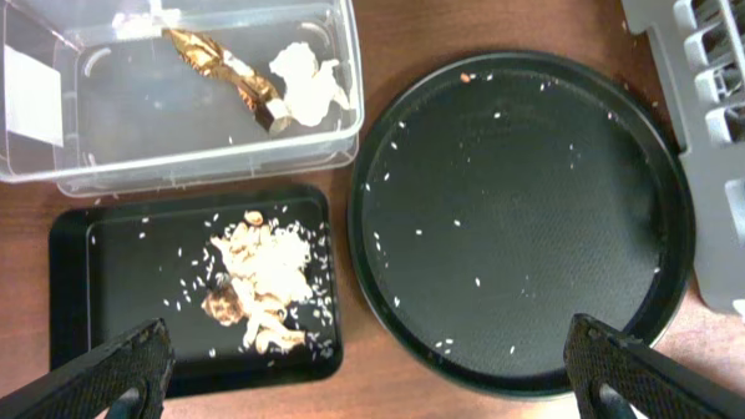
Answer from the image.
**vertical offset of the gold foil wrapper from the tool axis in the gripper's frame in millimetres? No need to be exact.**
up by 16mm

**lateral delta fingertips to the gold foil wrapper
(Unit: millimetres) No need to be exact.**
left by 170mm

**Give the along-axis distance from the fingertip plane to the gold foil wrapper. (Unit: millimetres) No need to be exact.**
372mm

